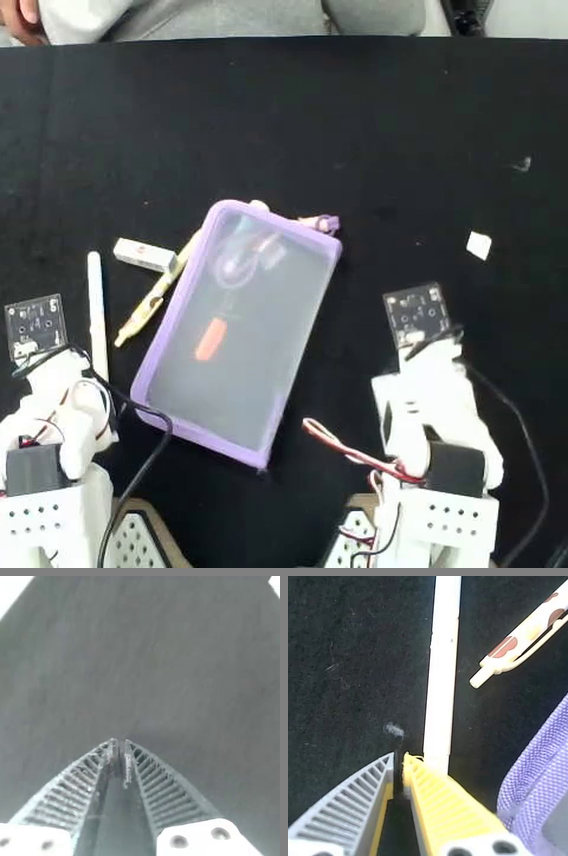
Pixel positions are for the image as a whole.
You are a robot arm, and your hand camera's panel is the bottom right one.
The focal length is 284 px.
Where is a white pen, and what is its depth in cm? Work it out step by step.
Pixel: (439, 662)
Endpoints: (429, 662), (455, 664)
Apparent span = sqrt((455 - 429)**2 + (664 - 662)**2) = 26 px
Real span ~ 1.2 cm
Depth = focal length * real span / apparent span = 284 * 1.2 / 26 = 13.1 cm
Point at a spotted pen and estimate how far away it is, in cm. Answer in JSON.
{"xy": [538, 624], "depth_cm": 13.3}
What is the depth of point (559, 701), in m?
0.137
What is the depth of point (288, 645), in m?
0.134
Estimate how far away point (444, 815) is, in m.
0.089
